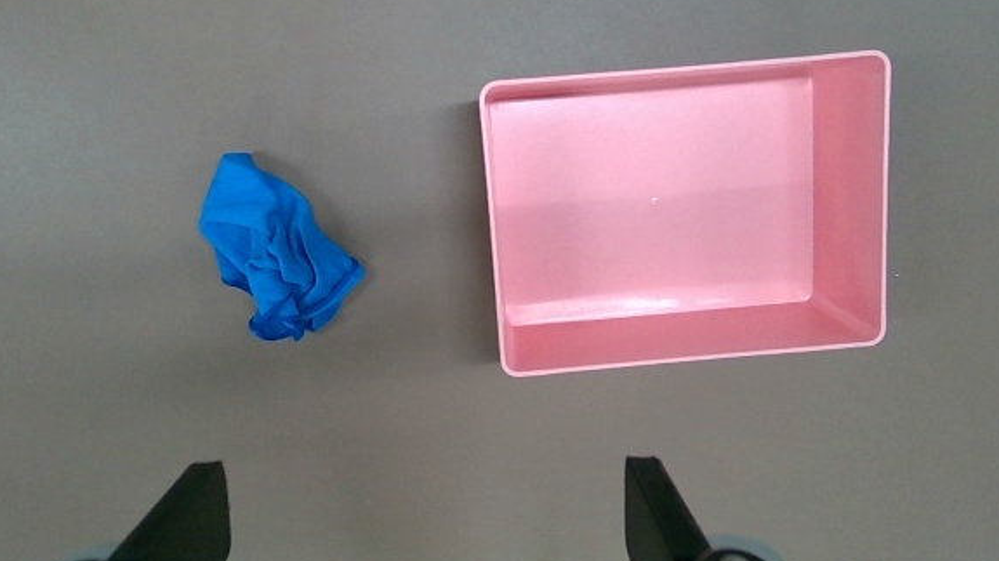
Q: If the camera rolled a full turn around its lens axis, which side of the image would the pink bin at [688, 214] be on, right or left?
A: right
Q: Would swinging the camera left bring the pink bin at [688, 214] closer to the middle of the image?
A: no
